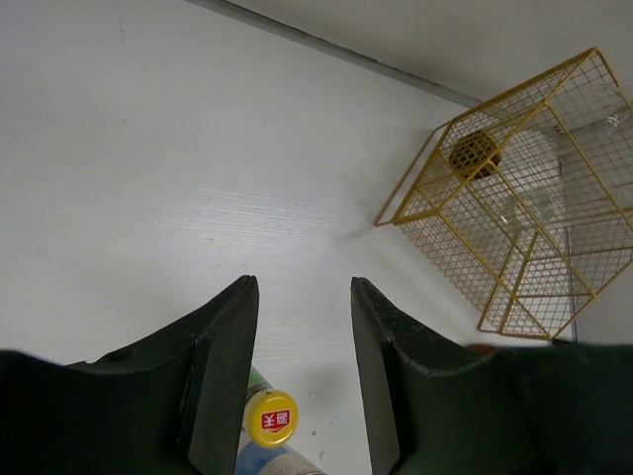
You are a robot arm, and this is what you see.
> Please verify whether the lens is less than 8 inches from the point at <39, 272>. (yes/no)
No.
> Find a yellow cap. Give the pixel, then the depth in inches.
<271, 418>, 9 inches
> The point at <38, 171> or the point at <293, 348>: which one is nearer the camera?
point at <38, 171>
